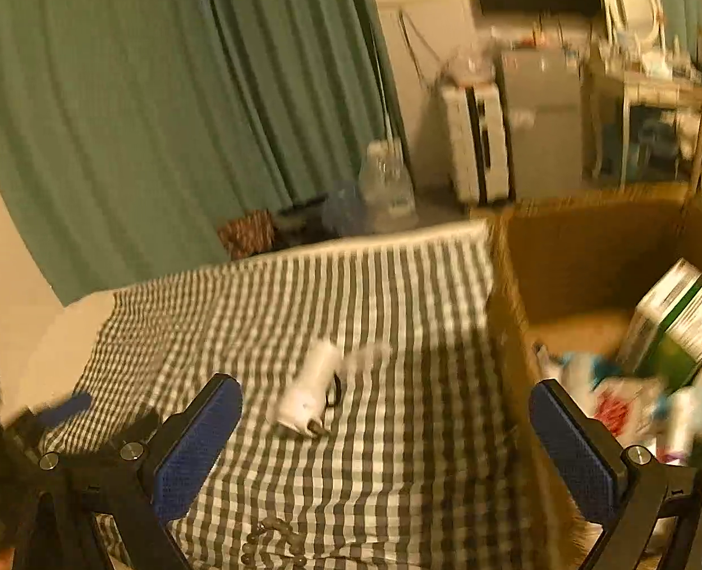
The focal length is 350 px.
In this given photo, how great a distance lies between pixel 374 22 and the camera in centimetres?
144.1

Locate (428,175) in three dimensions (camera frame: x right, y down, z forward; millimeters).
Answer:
(451, -649, 1949)

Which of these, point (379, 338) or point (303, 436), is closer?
point (303, 436)

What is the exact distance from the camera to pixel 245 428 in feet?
1.152

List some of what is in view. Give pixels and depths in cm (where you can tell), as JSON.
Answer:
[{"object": "green-and-white carton", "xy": [679, 325], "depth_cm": 17.1}, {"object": "bracelet", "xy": [275, 555]}, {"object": "white appliance", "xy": [477, 143], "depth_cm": 141.0}, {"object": "cardboard box", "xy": [505, 328]}, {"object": "cluttered shelf", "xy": [668, 115]}]

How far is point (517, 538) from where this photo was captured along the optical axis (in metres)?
0.190

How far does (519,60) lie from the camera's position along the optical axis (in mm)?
1147

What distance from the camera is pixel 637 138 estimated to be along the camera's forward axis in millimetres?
1094

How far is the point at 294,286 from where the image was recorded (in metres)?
0.501

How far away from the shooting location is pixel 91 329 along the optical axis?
60.0cm

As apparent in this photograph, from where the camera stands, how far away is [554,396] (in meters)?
0.085

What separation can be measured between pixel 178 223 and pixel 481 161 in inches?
53.89

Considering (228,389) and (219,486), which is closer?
(228,389)

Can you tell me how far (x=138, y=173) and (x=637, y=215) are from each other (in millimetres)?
1415

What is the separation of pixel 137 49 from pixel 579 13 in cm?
214.0

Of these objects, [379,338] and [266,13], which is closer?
[379,338]

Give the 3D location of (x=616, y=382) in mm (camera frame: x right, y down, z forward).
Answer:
(208, 80, 206)

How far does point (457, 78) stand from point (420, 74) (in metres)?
0.362
